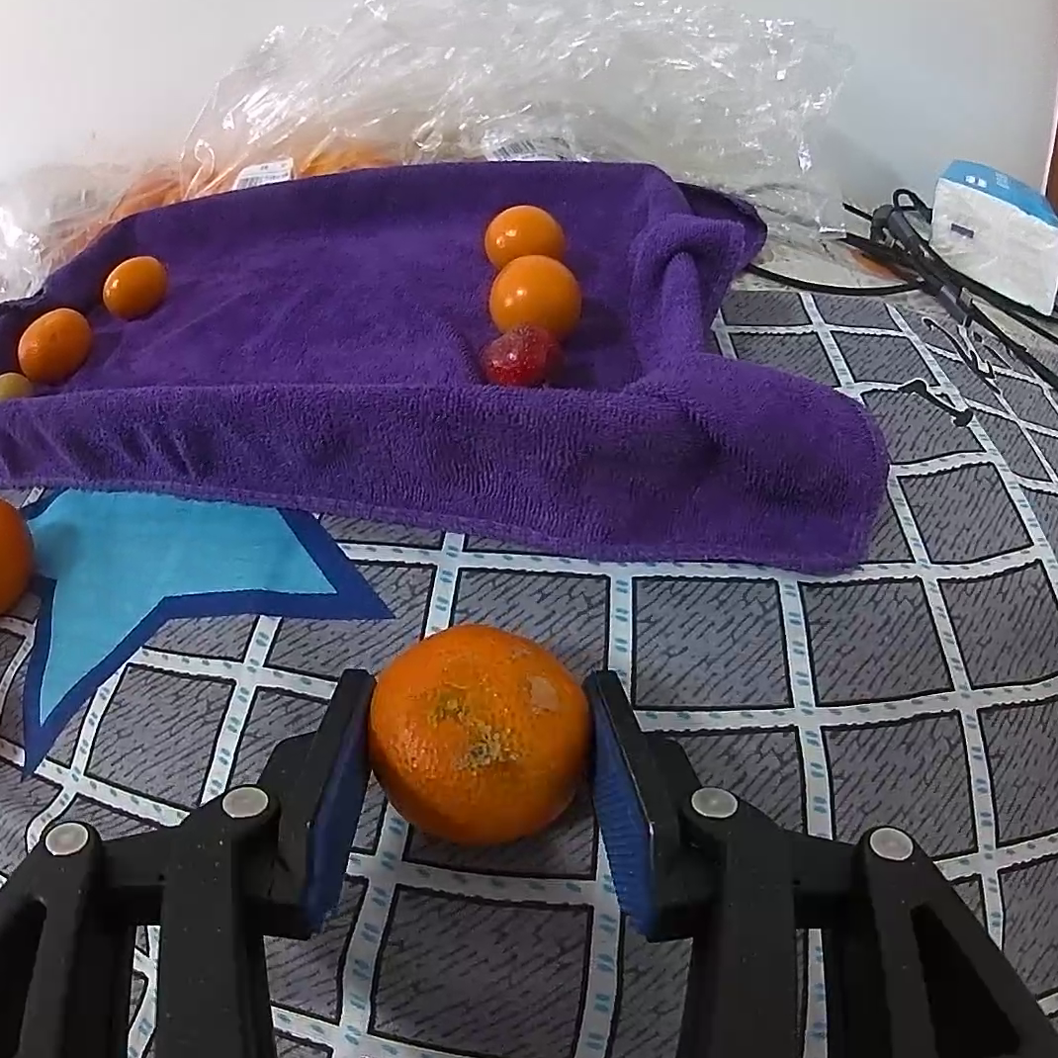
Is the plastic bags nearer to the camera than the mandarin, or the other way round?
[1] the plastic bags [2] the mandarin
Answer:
2
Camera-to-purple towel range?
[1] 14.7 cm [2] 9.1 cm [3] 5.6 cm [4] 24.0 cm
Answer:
1
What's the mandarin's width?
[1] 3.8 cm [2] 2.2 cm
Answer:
1
